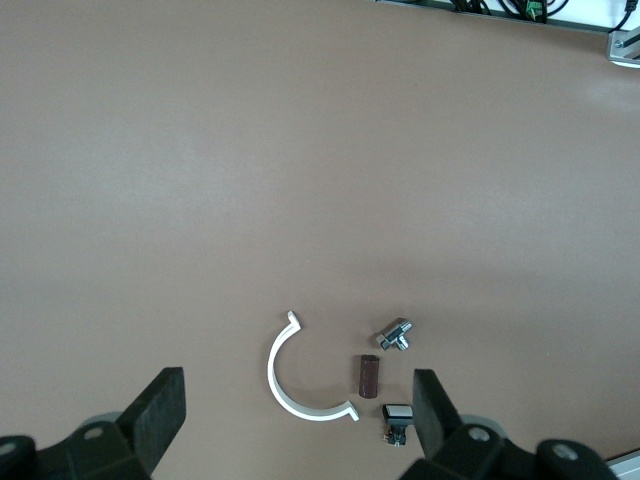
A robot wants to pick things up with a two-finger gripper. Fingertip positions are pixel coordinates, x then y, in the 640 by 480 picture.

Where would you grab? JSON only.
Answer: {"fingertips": [[378, 423], [410, 424]]}

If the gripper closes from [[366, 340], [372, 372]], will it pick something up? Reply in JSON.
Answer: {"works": false, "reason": "finger_hits_object"}

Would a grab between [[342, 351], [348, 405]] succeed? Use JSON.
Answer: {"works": false, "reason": "misses"}

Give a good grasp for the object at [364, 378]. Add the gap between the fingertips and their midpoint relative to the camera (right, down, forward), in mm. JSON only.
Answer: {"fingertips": [[353, 374], [382, 374]], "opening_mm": 48, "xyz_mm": [72, 208, 617]}

